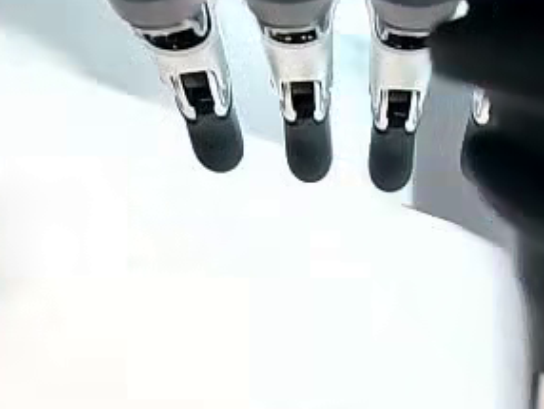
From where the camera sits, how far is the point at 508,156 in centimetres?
6.4

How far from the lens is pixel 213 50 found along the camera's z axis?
6.25 inches

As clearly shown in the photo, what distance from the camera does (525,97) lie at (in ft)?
0.189

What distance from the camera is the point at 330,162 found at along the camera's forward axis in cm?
19.3
